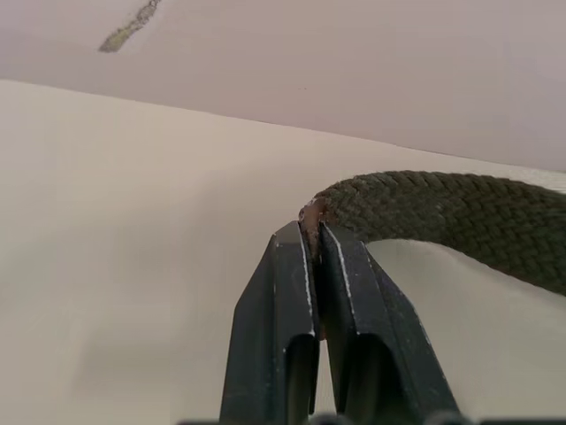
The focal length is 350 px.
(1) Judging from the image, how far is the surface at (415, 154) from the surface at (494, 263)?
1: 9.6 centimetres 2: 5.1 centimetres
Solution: 2: 5.1 centimetres
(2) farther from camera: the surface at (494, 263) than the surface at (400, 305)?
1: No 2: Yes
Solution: 2: Yes
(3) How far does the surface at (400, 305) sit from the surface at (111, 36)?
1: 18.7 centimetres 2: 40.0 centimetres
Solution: 1: 18.7 centimetres
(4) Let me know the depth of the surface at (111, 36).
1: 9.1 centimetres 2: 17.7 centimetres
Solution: 2: 17.7 centimetres
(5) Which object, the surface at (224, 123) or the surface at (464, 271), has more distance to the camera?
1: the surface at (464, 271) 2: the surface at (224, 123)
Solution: 2: the surface at (224, 123)
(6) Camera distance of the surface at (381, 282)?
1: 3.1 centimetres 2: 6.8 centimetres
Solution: 2: 6.8 centimetres
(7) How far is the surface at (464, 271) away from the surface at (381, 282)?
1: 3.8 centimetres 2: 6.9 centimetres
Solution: 2: 6.9 centimetres
